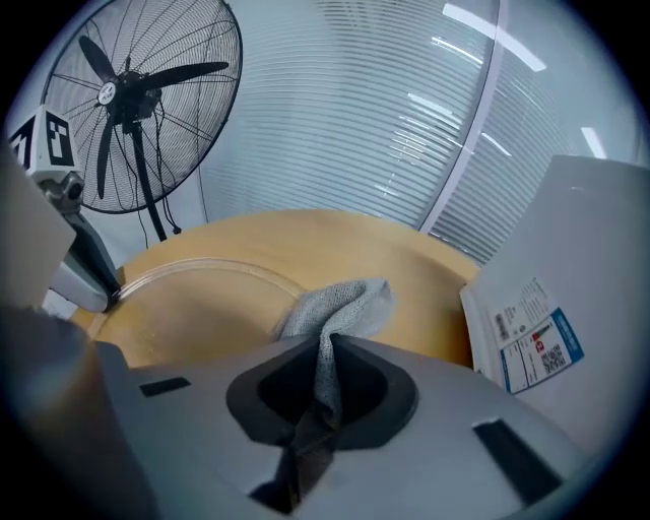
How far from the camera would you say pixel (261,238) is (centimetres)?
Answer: 20.8
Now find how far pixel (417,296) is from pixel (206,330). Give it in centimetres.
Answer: 24.7
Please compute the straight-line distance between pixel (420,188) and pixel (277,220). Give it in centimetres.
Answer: 44.8
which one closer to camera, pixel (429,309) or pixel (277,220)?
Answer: pixel (429,309)
